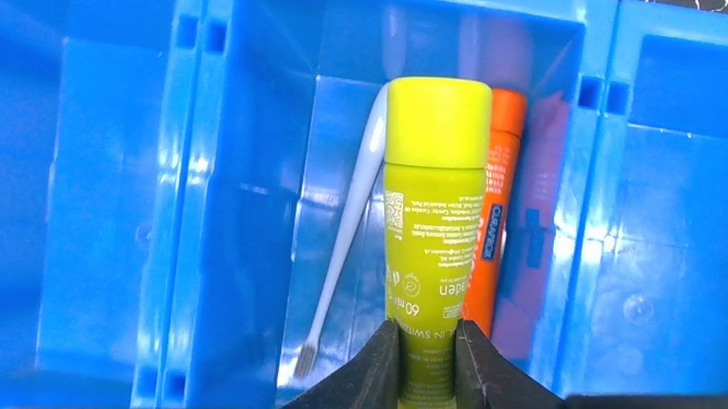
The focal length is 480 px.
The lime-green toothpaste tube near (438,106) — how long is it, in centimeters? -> 8.9 cm
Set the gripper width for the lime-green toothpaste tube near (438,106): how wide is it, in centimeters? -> 2.4 cm
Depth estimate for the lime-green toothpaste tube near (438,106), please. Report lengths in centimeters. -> 11.6 cm
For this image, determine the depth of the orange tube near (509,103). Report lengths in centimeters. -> 25.6 cm
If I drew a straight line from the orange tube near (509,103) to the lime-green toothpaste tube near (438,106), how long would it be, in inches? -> 6.0 in
